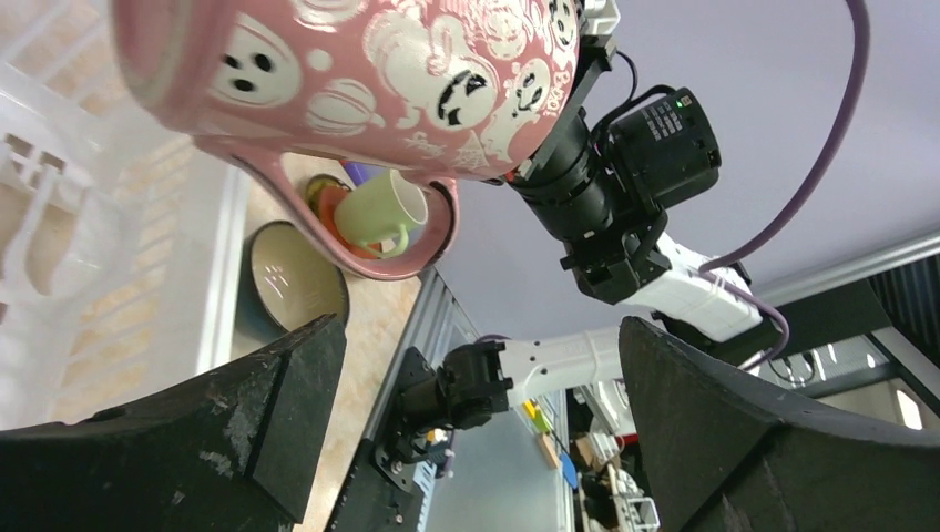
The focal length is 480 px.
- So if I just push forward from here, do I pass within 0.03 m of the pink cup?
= Nope.
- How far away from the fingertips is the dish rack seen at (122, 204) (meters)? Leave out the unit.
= 0.308
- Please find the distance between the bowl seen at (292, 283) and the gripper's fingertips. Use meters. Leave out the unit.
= 0.394
